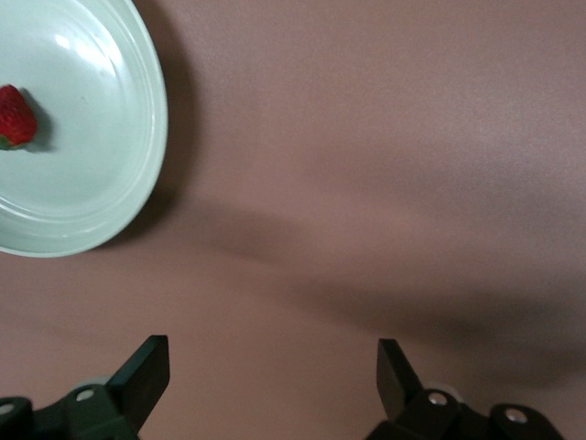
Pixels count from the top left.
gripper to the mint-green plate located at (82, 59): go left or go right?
left

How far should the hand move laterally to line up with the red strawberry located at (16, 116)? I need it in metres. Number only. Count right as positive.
-0.160

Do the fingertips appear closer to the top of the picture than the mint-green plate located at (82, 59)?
no

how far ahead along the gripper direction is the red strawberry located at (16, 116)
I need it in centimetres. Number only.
6.1

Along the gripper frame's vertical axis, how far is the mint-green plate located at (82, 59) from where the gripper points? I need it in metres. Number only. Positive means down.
-0.159

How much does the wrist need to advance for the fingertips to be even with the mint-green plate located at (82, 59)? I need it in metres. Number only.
0.067

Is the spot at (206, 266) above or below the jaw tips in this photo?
above

